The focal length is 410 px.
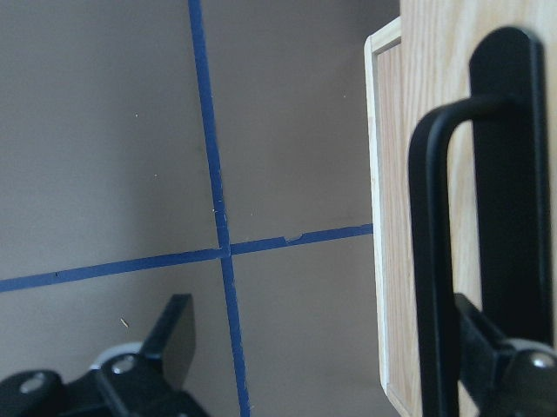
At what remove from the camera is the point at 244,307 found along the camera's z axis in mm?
374

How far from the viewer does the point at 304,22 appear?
13.60 inches

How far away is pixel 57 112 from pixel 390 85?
264mm

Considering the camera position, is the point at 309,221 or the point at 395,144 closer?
the point at 395,144

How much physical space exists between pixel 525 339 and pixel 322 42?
28.4 cm

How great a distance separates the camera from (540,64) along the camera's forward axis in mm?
135

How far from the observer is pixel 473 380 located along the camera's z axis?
116 millimetres

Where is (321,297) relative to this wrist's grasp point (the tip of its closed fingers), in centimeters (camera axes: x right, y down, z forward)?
(2.3, 4.7, 22.8)

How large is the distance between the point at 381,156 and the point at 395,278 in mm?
106

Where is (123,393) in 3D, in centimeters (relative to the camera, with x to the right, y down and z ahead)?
(-3.6, 4.1, 9.0)

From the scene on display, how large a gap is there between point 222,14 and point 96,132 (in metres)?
0.140

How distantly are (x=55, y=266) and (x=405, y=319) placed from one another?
29.6cm

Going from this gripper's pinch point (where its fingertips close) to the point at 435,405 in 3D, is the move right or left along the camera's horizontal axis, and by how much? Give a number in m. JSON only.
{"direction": "right", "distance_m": 0.038}

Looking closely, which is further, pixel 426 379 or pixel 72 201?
pixel 72 201

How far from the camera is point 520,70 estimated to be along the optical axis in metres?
0.139

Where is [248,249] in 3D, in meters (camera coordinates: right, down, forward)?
(-0.033, 0.038, 0.366)

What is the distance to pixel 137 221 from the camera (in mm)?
344

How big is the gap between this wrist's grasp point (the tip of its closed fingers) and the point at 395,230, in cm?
20.2

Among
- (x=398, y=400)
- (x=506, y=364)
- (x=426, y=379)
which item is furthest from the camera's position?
(x=398, y=400)

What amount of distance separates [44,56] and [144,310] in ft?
0.725

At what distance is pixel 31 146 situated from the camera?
320 millimetres

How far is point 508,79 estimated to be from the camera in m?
0.144

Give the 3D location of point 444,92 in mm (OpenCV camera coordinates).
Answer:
(85, -62, 219)

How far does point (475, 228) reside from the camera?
174 mm

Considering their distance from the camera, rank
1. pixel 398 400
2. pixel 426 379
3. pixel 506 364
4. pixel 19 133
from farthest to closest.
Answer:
pixel 398 400 → pixel 19 133 → pixel 426 379 → pixel 506 364

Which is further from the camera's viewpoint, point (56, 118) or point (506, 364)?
point (56, 118)

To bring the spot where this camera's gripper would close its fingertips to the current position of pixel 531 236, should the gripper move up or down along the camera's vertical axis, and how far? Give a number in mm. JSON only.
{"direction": "up", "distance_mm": 28}
